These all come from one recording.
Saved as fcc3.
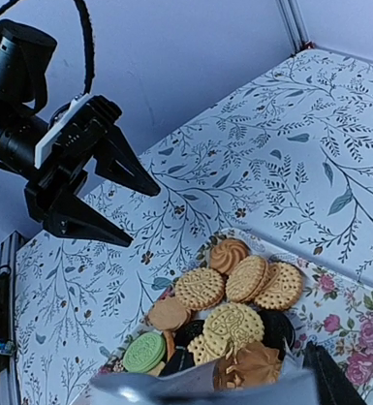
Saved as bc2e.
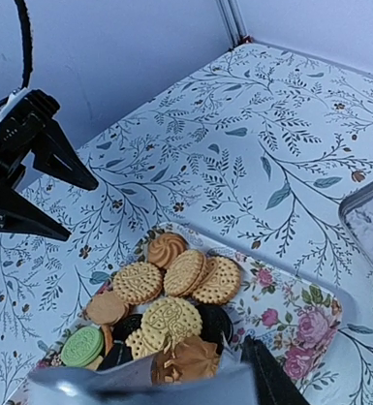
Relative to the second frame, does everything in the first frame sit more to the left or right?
right
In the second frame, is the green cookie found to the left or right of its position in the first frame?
left
